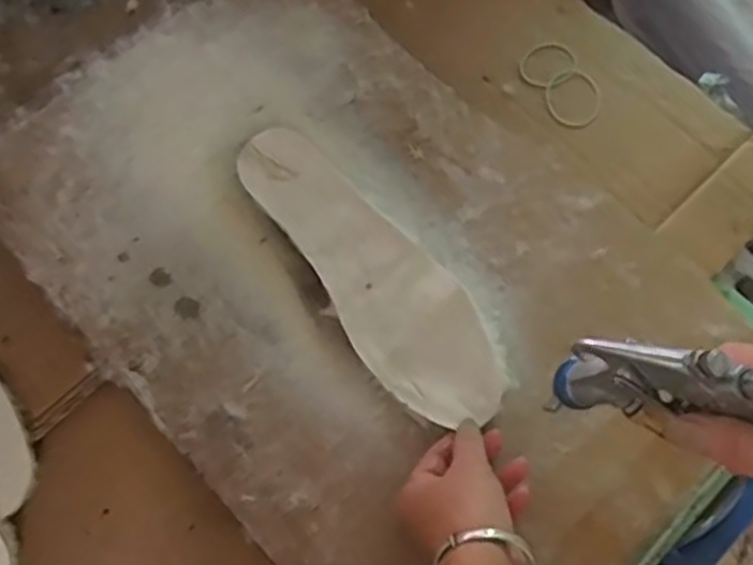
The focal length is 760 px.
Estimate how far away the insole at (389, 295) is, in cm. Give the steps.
Edge pixels: (267, 128), (487, 423)
True size ~ 27.3 cm
Apparent size = sqrt((487 - 267)**2 + (423 - 128)**2) = 368 px
Depth = focal length * true size / apparent size = 760 * 27.3 / 368 = 56.4 cm
